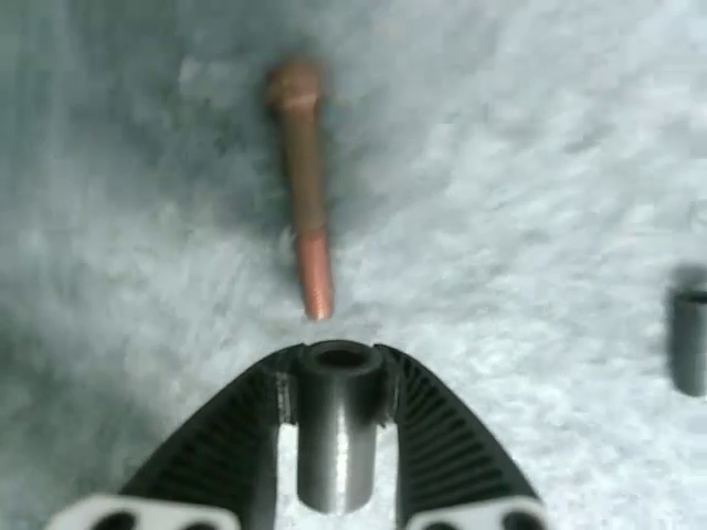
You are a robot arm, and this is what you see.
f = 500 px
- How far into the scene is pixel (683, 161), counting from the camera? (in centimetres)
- roughly 17 centimetres
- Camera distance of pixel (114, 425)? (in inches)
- roughly 6 inches
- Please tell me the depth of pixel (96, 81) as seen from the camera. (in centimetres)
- roughly 14 centimetres
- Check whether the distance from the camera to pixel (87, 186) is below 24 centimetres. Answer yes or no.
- yes
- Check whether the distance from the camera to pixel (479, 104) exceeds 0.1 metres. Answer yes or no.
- yes
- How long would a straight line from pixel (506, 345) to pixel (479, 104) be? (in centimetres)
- roughly 8 centimetres
